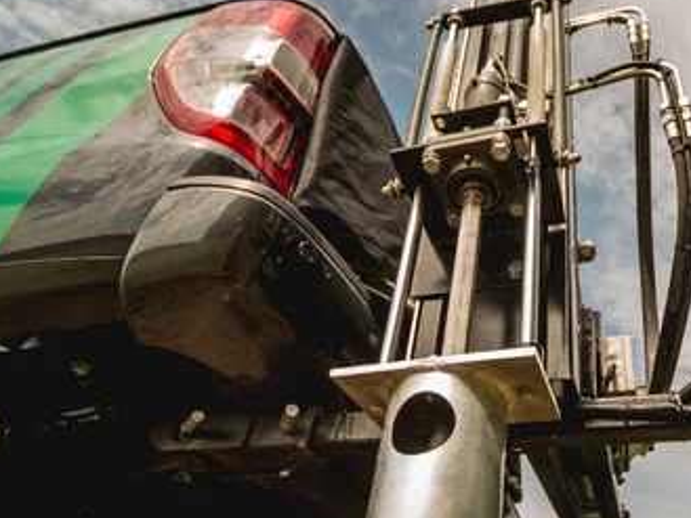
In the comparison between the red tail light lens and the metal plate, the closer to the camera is the metal plate.
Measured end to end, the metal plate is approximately 29 cm.
